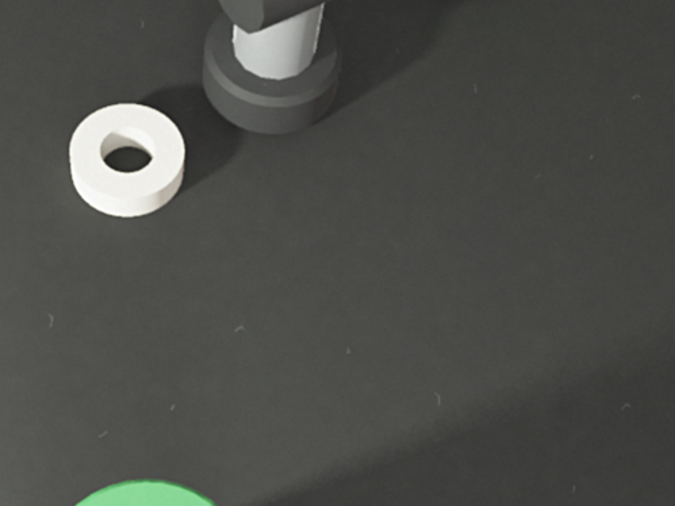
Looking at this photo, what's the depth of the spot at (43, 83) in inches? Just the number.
27.3

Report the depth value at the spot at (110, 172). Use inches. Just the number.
25.5

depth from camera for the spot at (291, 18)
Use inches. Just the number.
24.8

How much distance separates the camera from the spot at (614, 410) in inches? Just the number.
25.1

